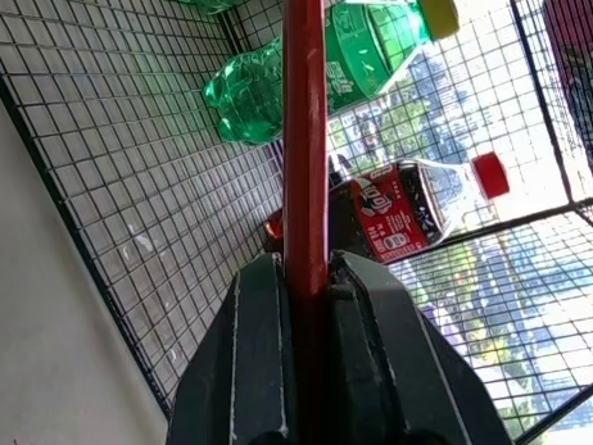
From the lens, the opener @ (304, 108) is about 8 centimeters away.
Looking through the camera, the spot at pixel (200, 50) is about 33 centimeters away.
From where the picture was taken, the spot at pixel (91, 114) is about 20 centimeters away.
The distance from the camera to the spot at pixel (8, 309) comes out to 14 centimeters.
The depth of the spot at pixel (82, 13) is 22 centimeters.
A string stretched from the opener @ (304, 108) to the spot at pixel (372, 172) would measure 26 centimeters.
